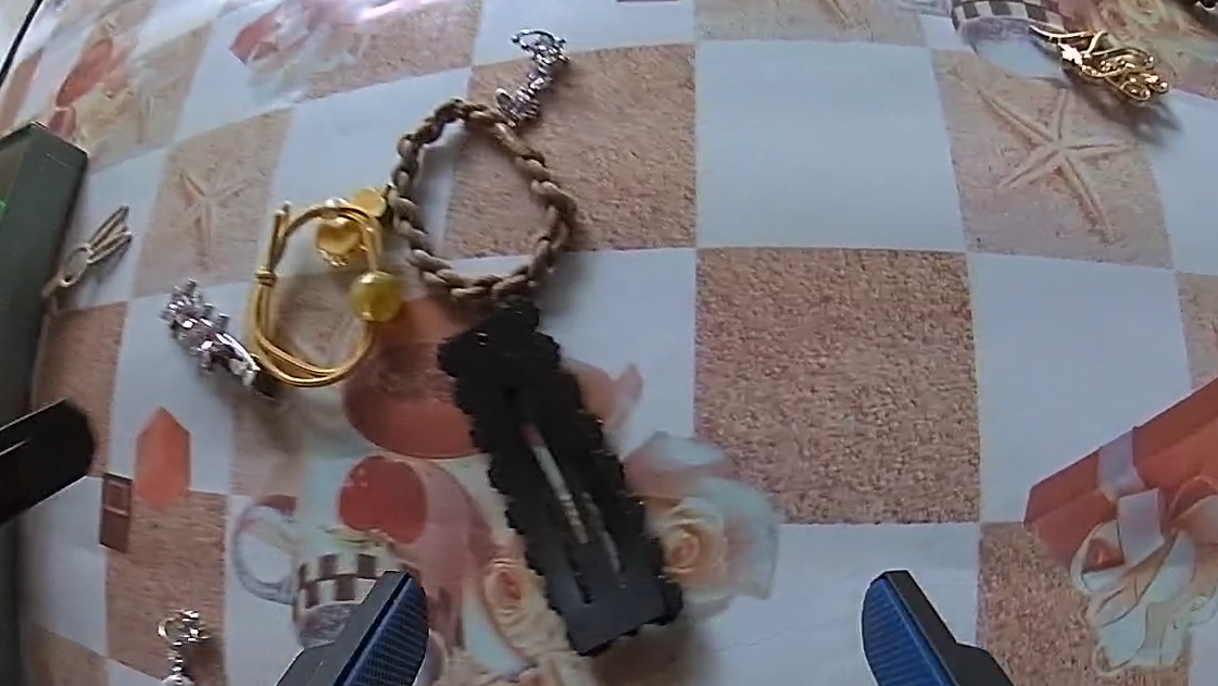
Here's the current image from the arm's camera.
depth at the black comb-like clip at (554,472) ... 14.8 cm
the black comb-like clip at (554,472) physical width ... 2.8 cm
